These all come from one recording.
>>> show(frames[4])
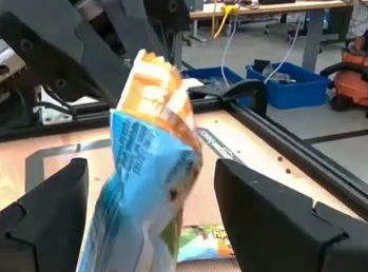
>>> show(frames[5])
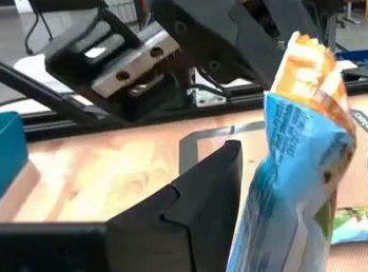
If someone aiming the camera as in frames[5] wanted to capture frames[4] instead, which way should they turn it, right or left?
right

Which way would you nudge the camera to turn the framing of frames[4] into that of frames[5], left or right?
left

